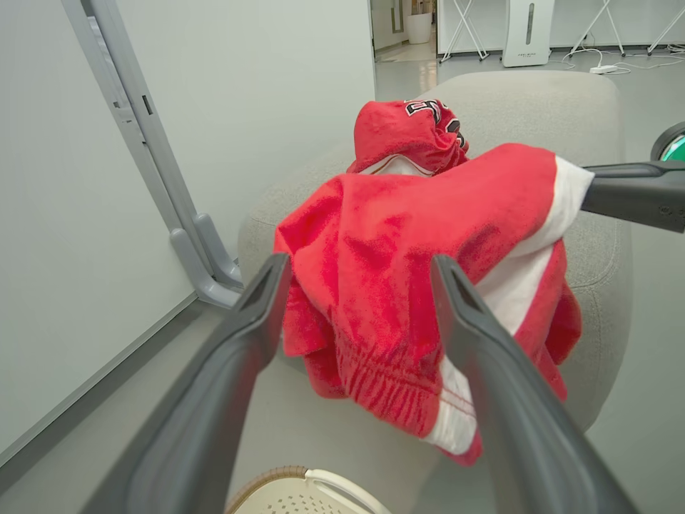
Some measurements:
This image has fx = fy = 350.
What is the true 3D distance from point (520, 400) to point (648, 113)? 2203mm
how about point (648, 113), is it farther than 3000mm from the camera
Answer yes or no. no
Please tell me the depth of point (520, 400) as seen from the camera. 63mm
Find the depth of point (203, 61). 723mm
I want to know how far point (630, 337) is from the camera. 641mm
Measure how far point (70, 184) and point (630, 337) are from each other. 1031mm
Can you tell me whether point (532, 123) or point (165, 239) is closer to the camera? point (532, 123)
